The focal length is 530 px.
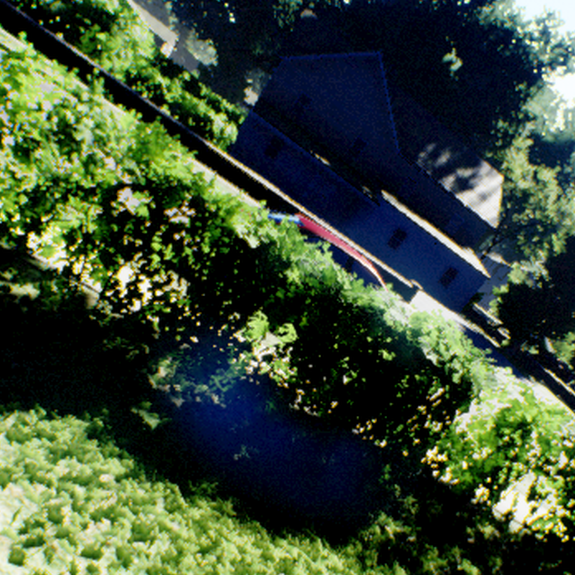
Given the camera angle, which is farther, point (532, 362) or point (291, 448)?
point (532, 362)

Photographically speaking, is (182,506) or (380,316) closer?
(182,506)

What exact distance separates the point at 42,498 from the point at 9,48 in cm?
1616

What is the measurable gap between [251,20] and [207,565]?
289 ft

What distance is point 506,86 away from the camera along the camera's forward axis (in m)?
52.8

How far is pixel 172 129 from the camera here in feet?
65.8

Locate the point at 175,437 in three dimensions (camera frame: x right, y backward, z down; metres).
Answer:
(-0.91, -4.36, 1.26)

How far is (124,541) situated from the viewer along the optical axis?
10.2 feet

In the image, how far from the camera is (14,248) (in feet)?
17.8

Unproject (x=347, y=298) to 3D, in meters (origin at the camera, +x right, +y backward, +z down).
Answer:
(0.57, -4.82, 0.12)

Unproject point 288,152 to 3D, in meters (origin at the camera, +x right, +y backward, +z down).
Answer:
(0.27, -40.14, -9.60)

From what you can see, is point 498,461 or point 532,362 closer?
point 498,461

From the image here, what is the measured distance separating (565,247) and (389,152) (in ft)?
47.9

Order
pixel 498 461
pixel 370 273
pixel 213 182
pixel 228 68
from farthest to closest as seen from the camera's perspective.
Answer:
pixel 228 68, pixel 370 273, pixel 498 461, pixel 213 182

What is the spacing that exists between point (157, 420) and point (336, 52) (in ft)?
124

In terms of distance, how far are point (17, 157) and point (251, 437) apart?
303 cm

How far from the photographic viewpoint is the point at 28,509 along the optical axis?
295 cm

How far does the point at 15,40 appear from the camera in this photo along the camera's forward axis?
1807 cm

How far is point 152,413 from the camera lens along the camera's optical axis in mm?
4400

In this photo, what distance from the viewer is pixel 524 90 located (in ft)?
178

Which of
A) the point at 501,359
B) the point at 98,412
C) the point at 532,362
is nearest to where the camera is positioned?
the point at 98,412

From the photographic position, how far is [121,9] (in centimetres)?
2042

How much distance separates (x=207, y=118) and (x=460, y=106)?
35396 mm
